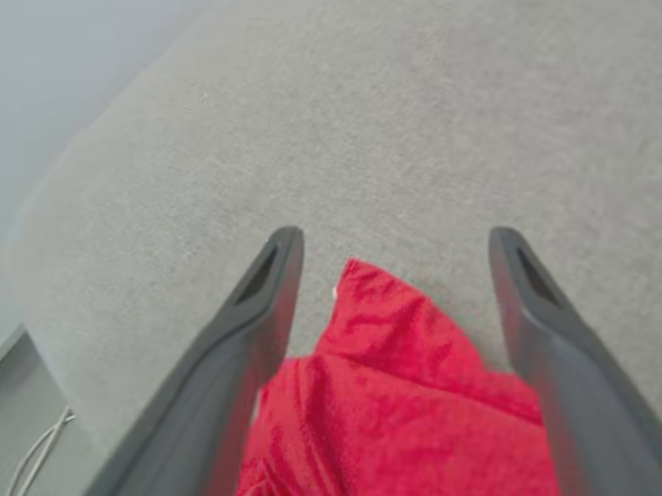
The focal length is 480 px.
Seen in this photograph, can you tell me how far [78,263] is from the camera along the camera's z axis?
0.40 meters

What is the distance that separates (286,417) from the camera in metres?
0.19

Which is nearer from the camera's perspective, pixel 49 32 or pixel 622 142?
pixel 622 142

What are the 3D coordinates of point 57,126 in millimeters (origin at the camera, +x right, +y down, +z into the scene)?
(-429, -193, 776)

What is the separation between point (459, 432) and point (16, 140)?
0.81 metres

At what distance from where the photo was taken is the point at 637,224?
19.3 centimetres

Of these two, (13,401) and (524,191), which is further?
(13,401)

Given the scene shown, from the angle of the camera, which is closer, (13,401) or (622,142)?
(622,142)

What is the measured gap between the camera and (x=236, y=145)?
1.194 feet

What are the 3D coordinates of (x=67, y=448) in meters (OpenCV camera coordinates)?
(-0.398, 0.304, 0.779)

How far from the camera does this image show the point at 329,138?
318mm

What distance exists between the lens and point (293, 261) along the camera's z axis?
0.10 meters

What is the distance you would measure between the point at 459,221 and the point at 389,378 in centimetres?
9.3

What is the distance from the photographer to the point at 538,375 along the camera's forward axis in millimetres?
79

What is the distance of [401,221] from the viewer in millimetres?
255

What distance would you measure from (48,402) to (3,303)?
0.588 ft

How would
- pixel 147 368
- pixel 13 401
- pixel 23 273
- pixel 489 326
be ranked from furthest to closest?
pixel 13 401, pixel 23 273, pixel 147 368, pixel 489 326

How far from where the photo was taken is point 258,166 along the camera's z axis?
33.7 centimetres

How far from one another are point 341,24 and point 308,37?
31 millimetres

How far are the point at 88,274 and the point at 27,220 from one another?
158 mm

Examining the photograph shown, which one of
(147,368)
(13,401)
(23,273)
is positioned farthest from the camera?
(13,401)

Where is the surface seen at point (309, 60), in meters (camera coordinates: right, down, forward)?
(-0.018, -0.155, 0.381)

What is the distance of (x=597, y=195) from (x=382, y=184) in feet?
0.39
